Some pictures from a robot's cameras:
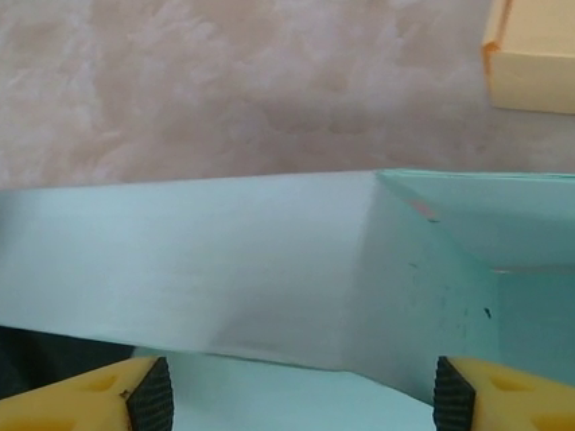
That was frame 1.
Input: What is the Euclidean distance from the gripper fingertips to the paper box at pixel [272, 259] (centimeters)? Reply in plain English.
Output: It measures 2.3 cm.
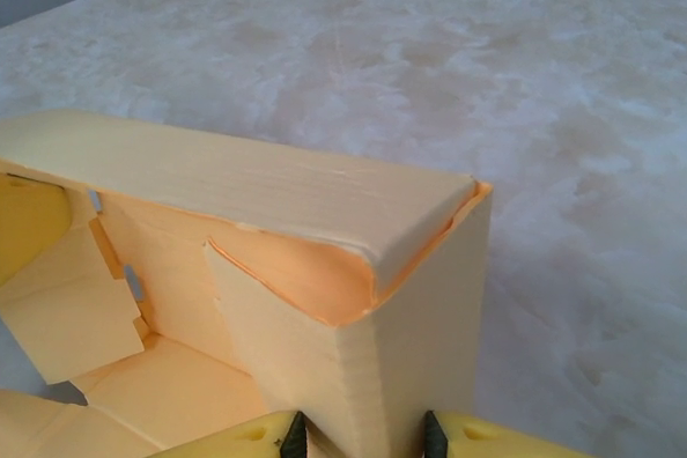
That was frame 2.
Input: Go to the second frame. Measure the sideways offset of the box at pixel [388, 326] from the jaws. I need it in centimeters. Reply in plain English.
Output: I'd say 0.3 cm right.
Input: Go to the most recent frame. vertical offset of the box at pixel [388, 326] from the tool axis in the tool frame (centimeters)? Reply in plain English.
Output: It's 3.2 cm up.
